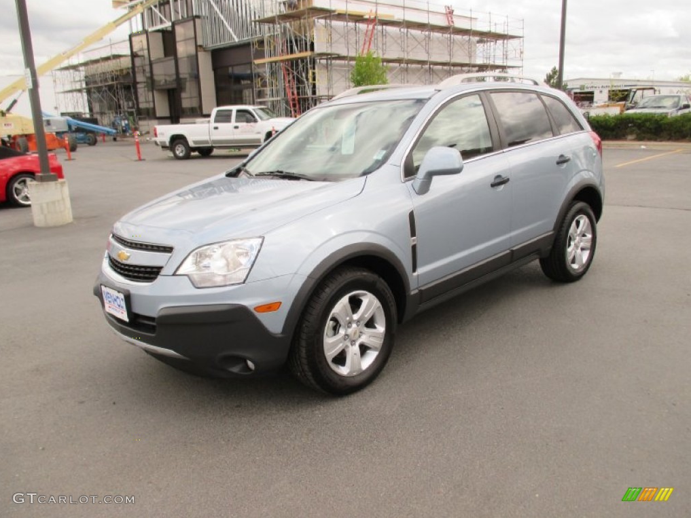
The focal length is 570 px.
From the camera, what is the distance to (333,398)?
10.9 ft

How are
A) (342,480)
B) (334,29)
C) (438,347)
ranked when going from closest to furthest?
(342,480) → (438,347) → (334,29)

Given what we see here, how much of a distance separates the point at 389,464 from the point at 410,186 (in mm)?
1678

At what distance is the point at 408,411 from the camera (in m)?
3.16

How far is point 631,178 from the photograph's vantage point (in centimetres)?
1185

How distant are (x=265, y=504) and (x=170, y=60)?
4234cm

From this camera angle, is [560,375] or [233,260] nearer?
[233,260]

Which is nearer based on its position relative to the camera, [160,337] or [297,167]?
[160,337]

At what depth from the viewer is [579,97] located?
1808 inches

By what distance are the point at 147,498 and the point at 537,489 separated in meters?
1.73

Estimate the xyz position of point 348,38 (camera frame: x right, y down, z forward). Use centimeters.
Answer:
(19, -1202, 3101)

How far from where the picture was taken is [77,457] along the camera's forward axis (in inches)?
113

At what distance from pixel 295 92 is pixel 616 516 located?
3031 cm

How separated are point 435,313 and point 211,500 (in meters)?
2.60

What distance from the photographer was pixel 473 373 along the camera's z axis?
3588 millimetres

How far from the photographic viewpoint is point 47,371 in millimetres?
3876

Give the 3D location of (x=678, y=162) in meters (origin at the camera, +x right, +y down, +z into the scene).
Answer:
(8.41, -2.44, 14.41)

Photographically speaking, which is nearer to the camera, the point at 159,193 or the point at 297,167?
the point at 297,167

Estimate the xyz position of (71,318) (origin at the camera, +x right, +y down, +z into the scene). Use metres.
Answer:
(-2.34, 0.51, 4.86)

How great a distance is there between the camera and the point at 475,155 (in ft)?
13.5

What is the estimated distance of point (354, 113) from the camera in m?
4.23

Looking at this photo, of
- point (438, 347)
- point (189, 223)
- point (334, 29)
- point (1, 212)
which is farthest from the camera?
point (334, 29)

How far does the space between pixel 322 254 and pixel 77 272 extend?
4389mm
